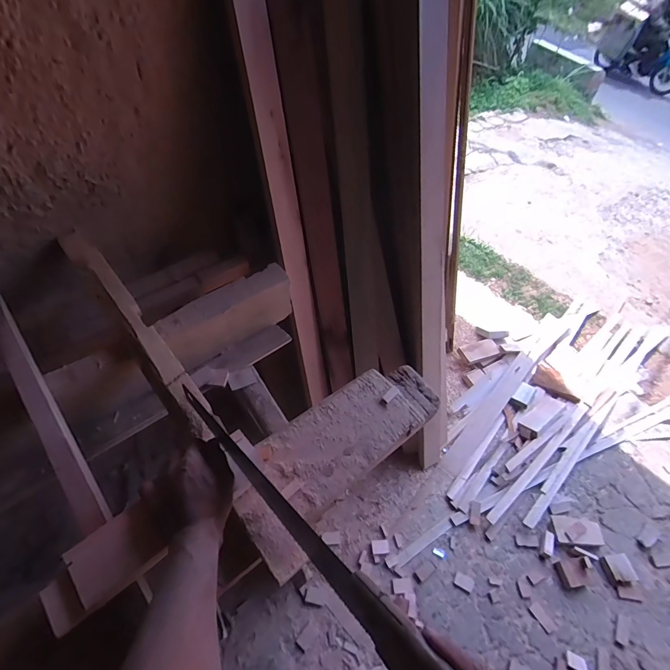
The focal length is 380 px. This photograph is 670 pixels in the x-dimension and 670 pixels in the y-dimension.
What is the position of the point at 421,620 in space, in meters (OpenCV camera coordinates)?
(0.236, 0.776, 1.036)

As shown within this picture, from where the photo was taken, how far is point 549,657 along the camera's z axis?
1.021m

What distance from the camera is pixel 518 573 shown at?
1133 mm

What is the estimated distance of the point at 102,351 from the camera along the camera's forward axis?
66.9cm

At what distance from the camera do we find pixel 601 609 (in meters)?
1.093

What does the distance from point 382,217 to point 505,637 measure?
3.889 feet

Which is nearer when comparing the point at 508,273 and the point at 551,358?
the point at 551,358

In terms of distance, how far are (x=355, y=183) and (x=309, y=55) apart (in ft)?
0.841

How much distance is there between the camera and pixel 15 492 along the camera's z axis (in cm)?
62.4

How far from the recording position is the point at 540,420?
1393mm

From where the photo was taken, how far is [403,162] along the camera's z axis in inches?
33.88

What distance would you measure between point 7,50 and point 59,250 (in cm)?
33.2

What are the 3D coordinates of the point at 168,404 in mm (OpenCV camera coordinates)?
(-267, 111, 610)

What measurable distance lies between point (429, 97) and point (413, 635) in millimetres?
855

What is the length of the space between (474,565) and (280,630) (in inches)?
23.03

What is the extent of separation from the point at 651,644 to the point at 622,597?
0.109 m

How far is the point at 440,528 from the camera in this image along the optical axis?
118.6 cm

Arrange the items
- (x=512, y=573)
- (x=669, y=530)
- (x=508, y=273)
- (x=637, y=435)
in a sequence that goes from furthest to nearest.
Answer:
(x=508, y=273) > (x=637, y=435) > (x=669, y=530) > (x=512, y=573)

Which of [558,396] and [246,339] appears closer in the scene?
[246,339]

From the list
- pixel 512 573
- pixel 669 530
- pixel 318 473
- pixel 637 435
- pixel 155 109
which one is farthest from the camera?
pixel 637 435

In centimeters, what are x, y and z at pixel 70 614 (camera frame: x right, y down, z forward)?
(-29.1, 30.6, 41.8)

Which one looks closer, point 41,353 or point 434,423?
point 41,353

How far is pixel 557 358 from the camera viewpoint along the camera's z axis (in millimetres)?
1599
